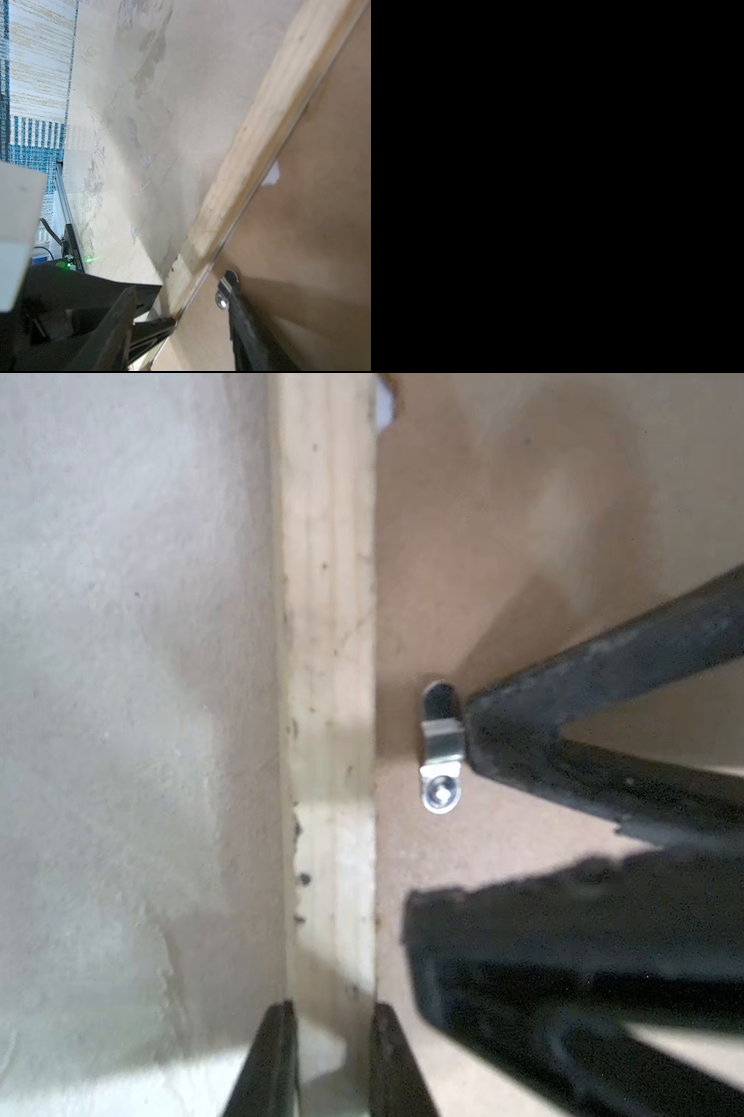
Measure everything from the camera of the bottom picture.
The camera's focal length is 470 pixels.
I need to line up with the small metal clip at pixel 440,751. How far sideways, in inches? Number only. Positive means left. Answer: -0.9
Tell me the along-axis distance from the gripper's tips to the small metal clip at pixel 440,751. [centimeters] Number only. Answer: 2.4
